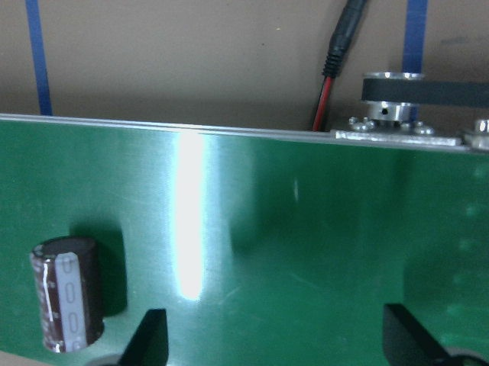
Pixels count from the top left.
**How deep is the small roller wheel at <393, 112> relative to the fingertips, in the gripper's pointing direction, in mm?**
9

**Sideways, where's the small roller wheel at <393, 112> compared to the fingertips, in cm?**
right 5.5

